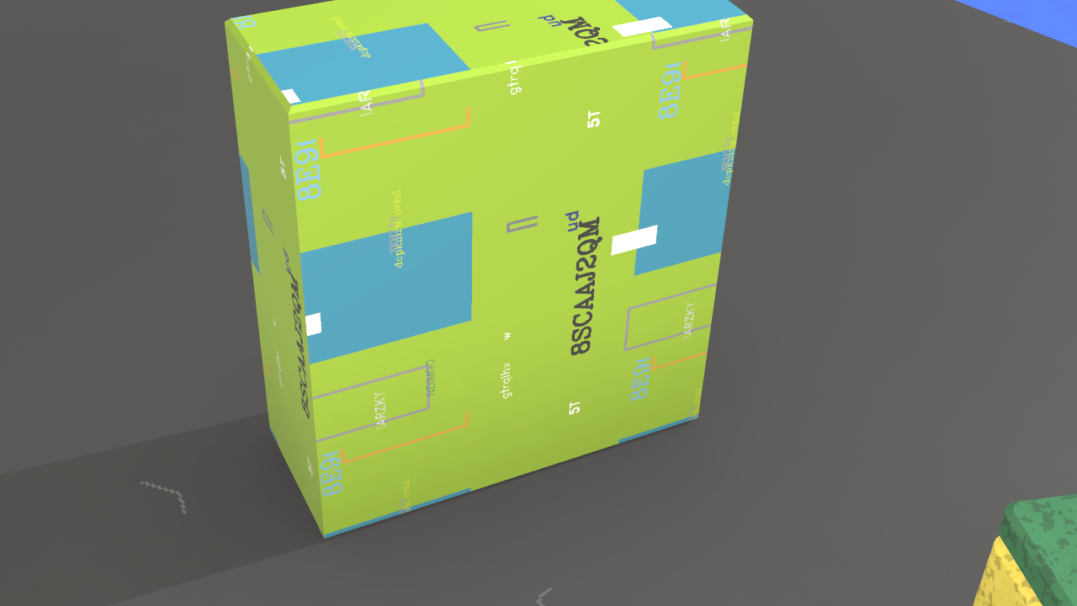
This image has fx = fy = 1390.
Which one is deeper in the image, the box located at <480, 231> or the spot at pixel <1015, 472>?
the spot at pixel <1015, 472>
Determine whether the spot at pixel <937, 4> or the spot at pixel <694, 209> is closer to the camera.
the spot at pixel <694, 209>
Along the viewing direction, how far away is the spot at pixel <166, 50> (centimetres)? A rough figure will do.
38 centimeters
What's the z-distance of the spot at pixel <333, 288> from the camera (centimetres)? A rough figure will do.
21 centimeters
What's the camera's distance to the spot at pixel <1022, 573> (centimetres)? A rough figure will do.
20 centimeters
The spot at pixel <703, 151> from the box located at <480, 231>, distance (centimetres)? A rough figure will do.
4 centimeters
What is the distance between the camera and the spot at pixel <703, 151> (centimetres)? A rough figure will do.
23 centimeters
